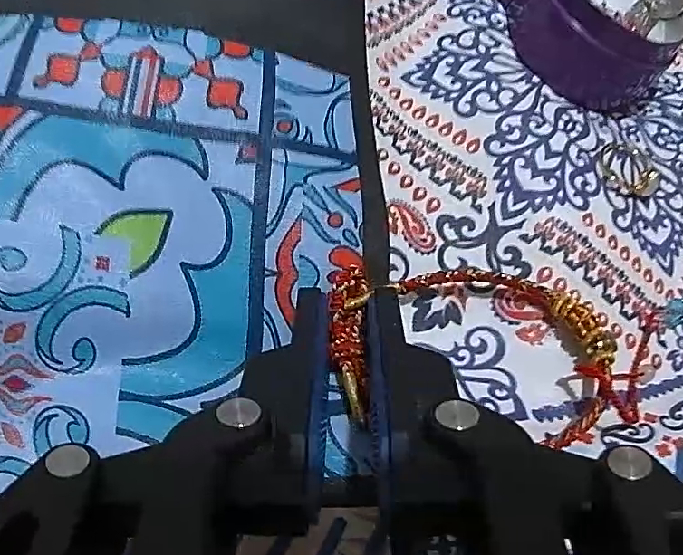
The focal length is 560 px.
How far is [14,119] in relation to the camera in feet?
0.376

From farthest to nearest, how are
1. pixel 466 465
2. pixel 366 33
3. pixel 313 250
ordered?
pixel 366 33
pixel 313 250
pixel 466 465

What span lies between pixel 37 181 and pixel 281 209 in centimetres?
6.0

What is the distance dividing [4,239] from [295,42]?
99 millimetres

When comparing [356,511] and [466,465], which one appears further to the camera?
[356,511]

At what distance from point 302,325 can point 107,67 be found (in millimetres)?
83

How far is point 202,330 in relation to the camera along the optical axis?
124 millimetres

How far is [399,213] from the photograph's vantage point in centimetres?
15.0

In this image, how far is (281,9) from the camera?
0.509 feet

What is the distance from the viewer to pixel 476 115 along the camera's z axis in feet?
0.539

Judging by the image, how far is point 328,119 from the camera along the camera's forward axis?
149mm

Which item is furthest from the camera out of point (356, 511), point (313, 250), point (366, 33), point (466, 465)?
point (366, 33)

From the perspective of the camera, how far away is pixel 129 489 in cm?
7.2

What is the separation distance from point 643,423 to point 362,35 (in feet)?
0.469

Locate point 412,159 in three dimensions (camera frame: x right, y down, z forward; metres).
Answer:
(0.021, -0.034, 0.159)

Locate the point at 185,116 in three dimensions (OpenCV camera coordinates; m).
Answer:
(-0.040, -0.039, 0.132)

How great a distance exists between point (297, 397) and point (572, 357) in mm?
78

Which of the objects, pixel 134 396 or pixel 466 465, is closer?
pixel 466 465

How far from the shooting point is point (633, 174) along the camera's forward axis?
0.537ft

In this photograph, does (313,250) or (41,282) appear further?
(313,250)

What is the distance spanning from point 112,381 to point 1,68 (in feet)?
0.273

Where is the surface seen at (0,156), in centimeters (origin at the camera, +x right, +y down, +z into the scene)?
(-8.1, -2.5, 11.2)

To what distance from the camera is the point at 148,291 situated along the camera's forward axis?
0.122 meters
